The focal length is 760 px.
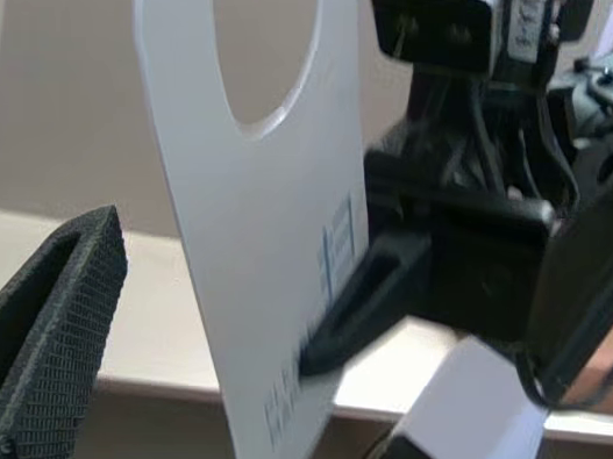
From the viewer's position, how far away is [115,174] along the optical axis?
121.6cm

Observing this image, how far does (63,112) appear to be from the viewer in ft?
3.856

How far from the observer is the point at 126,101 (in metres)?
1.169

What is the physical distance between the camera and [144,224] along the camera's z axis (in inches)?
49.40

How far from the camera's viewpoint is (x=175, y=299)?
1.068 m

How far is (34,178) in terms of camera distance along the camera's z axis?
1.208 metres

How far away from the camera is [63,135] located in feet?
3.903

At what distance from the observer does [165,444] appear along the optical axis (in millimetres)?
1248
